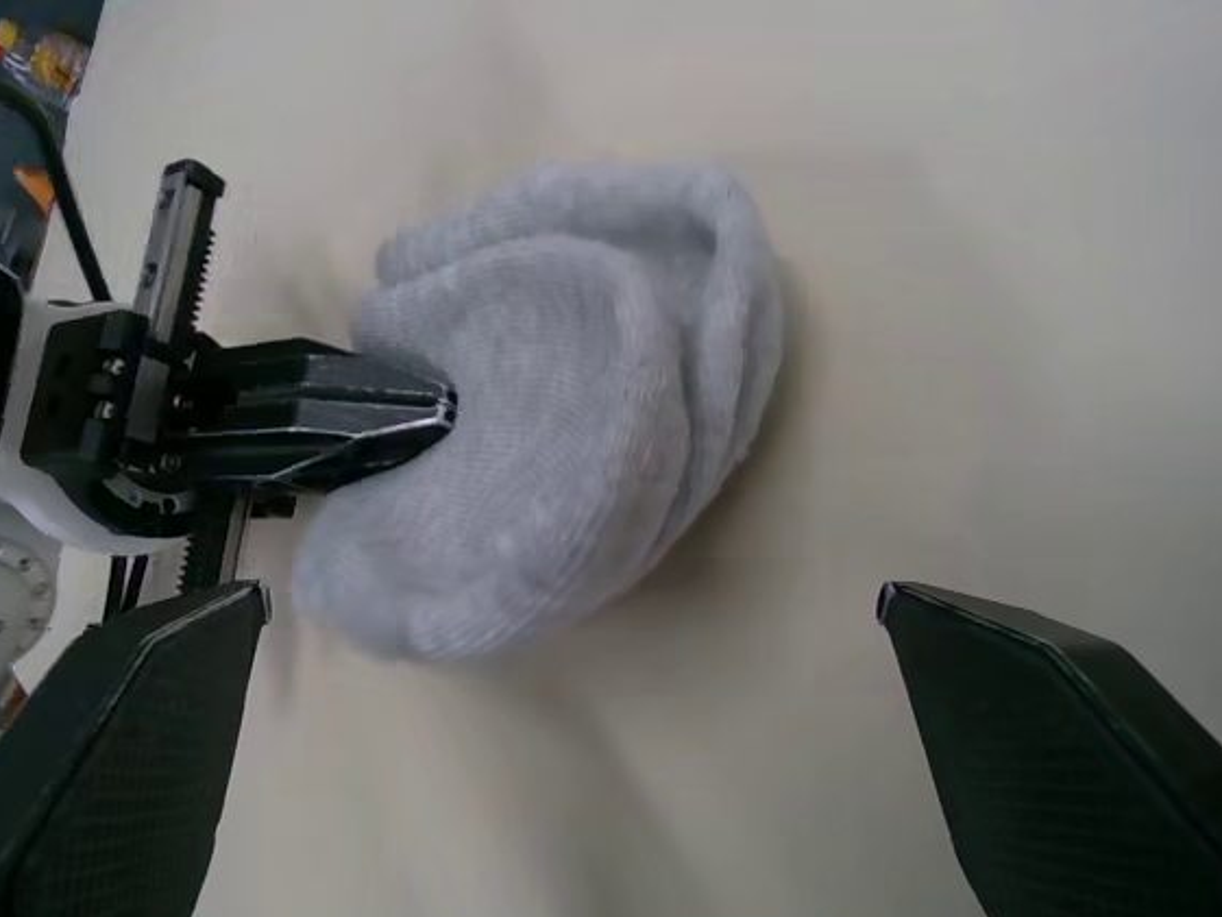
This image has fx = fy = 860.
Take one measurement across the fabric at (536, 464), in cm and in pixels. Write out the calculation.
True size ≈ 8.4 cm
Edges: (491, 652), (611, 163)
Size in the image = √((611 − 491)² + (652 − 163)²) = 504 px
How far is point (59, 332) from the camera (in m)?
0.190
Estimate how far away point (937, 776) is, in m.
0.090
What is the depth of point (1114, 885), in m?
0.064
